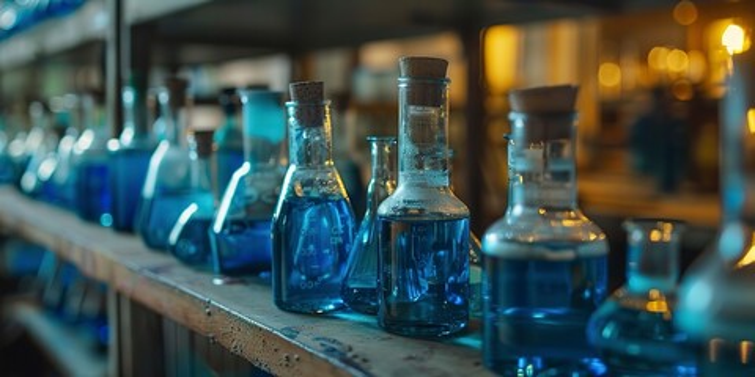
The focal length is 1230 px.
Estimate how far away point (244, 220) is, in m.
0.972
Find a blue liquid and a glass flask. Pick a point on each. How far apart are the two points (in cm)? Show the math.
Blue liquid: pixel (423, 277), depth ≈ 78.1 cm
Glass flask: pixel (422, 214), depth ≈ 78.0 cm
Offset in the image plane ≈ 4.0 cm
Depth offset = 78.1 − 78.0 = 0.1 cm
Total distance = √(offset in the image plane² + depth offset²) = √(4.0² + 0.1²) = 4.0 cm
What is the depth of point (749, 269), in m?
0.667
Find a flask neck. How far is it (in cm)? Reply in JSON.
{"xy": [423, 132], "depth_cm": 78.4}
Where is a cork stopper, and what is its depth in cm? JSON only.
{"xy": [545, 99], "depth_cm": 68.5}
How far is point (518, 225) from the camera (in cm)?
69.9
